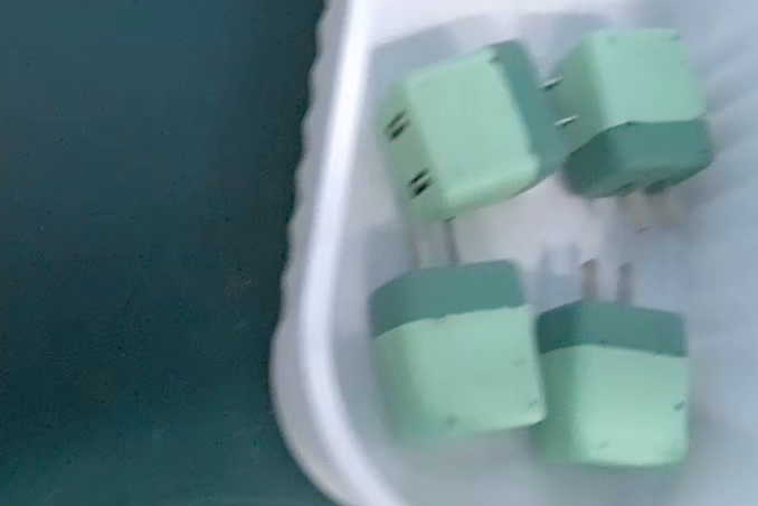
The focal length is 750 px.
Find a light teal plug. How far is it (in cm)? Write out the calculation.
Position in the image: (470, 121)
Opposite edges: (387, 159), (548, 105)
Span in the image = sqrt((548 - 387)**2 + (159 - 105)**2) = 170 px
Physical span ~ 5.0 cm
Distance = focal length * physical span / span in the image = 750 * 5.0 / 170 = 22.1 cm
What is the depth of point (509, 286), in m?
0.217
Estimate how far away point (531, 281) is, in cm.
24.4
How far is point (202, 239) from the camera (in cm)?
21.7
